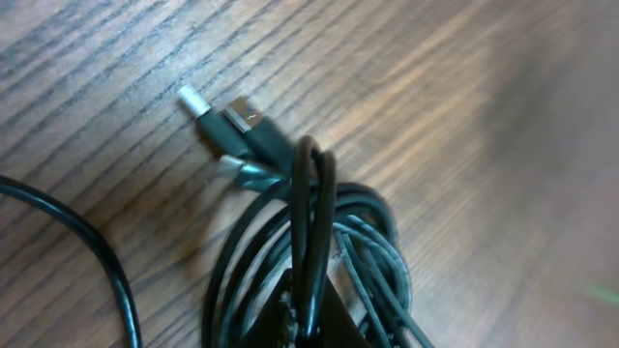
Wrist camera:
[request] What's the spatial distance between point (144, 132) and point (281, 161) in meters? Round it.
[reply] about 0.05 metres
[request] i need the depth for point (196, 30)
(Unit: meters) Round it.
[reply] about 0.12 metres
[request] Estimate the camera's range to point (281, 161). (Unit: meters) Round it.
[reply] about 0.13 metres
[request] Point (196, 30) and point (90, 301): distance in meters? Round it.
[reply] about 0.11 metres
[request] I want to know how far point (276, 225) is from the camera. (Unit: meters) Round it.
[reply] about 0.13 metres
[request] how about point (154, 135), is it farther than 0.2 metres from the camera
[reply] no
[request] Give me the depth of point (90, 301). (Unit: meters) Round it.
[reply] about 0.12 metres
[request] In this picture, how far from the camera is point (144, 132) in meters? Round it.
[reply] about 0.12 metres
